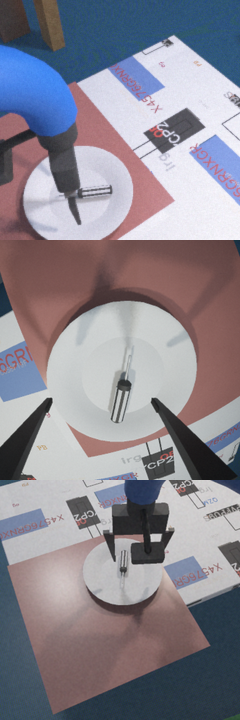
Operator: For this image, determine the depth of the spot at pixel <236, 290>.
Robot: 21.9 cm
Operator: Could you estimate how far the screwdriver located at <121, 397> is from the camera?
Robot: 21.6 cm
Operator: Find the distance between the plate located at <103, 363> and the camera.
Robot: 22.0 cm
